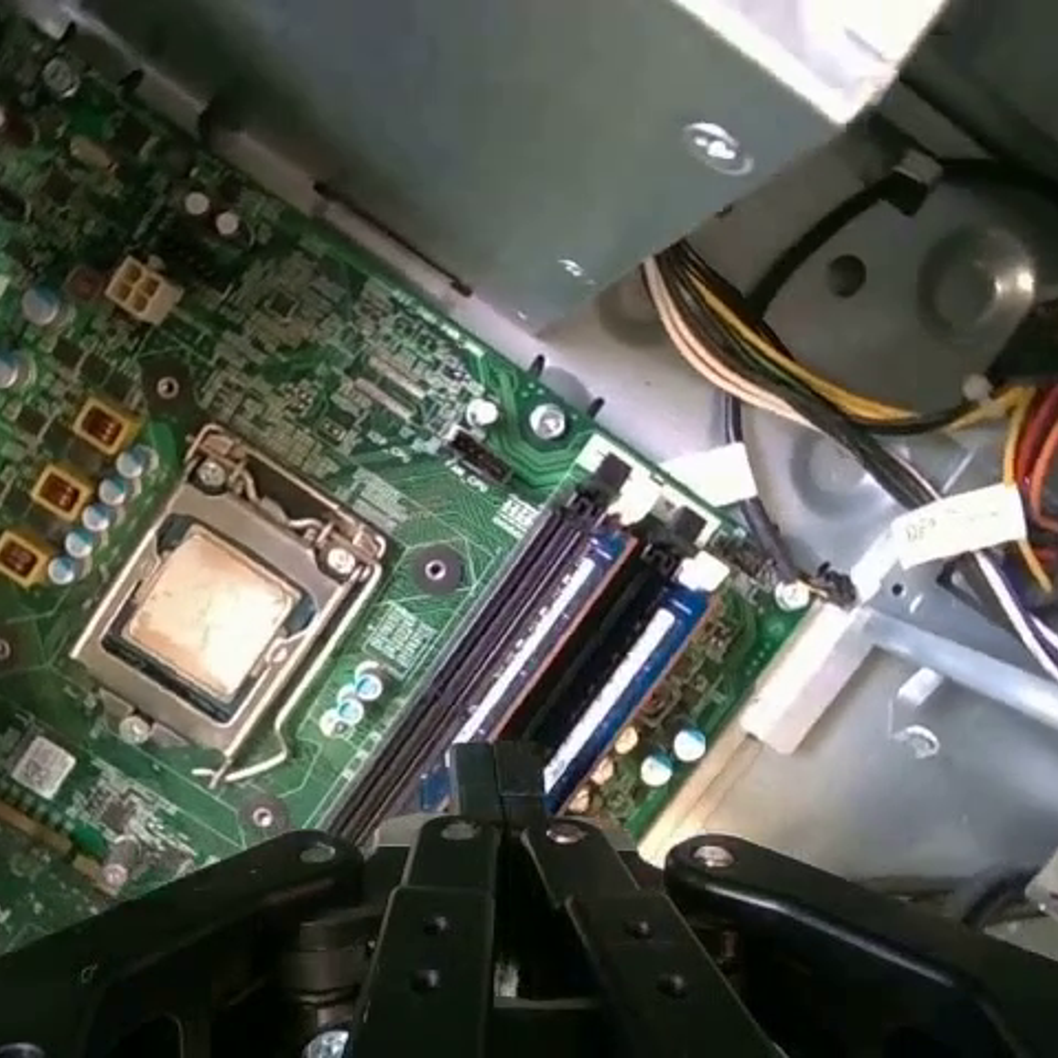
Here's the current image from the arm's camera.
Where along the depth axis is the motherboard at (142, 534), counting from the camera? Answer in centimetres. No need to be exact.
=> I'd say 20 cm.
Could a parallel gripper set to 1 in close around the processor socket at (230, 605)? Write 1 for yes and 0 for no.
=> 0
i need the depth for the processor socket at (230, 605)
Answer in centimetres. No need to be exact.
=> Looks like 20 cm.
